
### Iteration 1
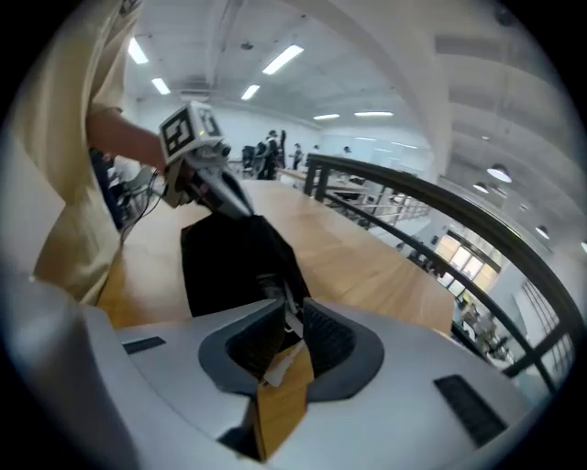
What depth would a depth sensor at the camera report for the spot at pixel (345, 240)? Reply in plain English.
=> It's roughly 431 mm from the lens.
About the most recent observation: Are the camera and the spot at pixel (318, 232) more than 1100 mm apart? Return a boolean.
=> False

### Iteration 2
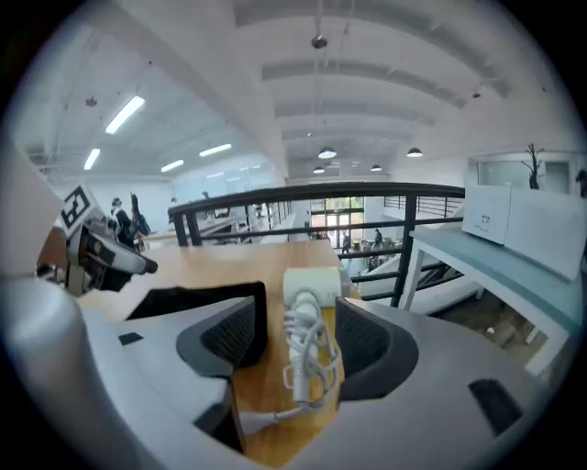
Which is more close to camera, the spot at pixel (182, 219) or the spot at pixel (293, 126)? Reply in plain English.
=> the spot at pixel (182, 219)
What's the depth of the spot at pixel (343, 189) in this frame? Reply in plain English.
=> The spot at pixel (343, 189) sits about 664 mm away.
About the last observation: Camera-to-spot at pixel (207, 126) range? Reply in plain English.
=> It's roughly 3288 mm from the lens.
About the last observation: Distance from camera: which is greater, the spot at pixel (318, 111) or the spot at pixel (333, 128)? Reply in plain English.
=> The spot at pixel (333, 128), I'd say.
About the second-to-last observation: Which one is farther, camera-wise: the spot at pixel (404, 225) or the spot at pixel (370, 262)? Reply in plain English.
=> The spot at pixel (404, 225) is further.
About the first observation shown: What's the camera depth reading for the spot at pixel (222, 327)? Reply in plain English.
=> Depth: 63 mm.
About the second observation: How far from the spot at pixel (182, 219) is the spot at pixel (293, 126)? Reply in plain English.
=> Straight line: 4728 mm.
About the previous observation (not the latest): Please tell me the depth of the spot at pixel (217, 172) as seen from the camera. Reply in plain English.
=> Maybe 187 mm.
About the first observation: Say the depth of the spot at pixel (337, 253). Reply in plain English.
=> I'd say 360 mm.
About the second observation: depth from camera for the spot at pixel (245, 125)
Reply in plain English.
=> Estimated at 1756 mm.
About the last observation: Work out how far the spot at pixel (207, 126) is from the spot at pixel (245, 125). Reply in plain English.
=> Straight line: 2960 mm.
